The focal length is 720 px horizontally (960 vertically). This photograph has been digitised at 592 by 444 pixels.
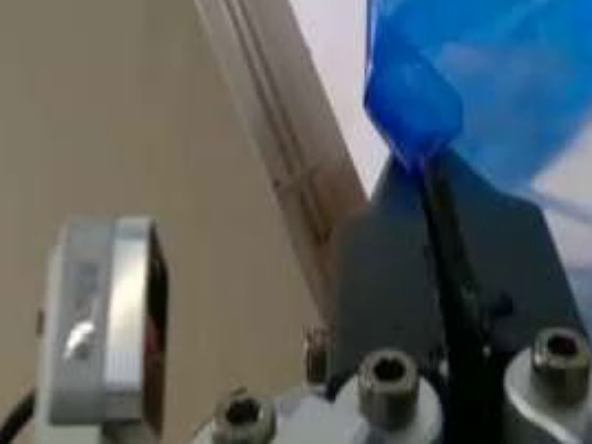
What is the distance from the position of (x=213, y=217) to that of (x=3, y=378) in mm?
604

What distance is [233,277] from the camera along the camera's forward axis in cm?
200.6

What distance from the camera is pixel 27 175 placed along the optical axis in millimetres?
1865

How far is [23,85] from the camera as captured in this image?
1.877m

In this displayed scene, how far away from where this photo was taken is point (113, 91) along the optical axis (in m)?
1.940

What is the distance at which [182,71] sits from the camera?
200.3 cm

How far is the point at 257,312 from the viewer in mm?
2021

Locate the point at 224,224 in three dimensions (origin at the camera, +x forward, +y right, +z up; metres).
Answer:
(2.012, -0.197, 0.000)

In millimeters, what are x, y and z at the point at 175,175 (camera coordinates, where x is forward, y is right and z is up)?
(1978, -327, 100)

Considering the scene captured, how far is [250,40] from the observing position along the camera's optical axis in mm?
3428

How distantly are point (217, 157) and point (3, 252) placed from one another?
1.889 ft

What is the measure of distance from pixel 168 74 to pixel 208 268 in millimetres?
417

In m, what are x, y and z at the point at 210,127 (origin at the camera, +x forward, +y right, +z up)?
(2.018, -0.236, 0.204)

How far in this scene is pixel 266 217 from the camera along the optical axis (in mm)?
2043

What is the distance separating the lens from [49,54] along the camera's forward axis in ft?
6.230
